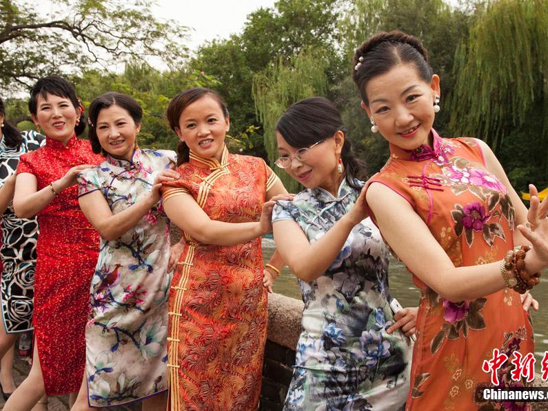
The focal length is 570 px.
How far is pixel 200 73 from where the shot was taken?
28.1 feet

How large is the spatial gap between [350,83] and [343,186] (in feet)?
66.3

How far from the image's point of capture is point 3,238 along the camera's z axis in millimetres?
3421

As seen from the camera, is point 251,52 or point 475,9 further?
point 251,52

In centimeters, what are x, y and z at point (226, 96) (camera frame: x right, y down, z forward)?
(-253, -582, 3043)

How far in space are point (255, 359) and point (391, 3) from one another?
772 inches

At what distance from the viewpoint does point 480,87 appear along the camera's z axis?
1619cm

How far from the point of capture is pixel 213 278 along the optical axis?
2259 millimetres

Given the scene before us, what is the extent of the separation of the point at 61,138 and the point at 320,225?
179cm

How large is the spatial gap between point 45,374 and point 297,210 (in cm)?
178

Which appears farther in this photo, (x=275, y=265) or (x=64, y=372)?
(x=64, y=372)

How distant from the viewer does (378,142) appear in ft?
65.5

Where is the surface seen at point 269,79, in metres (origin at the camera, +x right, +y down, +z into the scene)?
(-0.19, -5.08, 23.04)

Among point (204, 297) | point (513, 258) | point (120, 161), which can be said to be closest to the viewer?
point (513, 258)

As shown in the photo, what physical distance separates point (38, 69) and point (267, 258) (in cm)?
762

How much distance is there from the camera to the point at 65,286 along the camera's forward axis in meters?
2.92

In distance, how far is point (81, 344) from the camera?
2988 mm

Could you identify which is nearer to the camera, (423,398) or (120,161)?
(423,398)

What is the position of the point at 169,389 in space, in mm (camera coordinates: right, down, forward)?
(-405, 710, 2210)

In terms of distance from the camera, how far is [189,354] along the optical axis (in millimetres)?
2188

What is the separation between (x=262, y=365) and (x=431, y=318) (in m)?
1.21

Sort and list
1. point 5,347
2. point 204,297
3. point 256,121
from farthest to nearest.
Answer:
point 256,121 → point 5,347 → point 204,297

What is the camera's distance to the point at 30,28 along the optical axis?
10888 mm
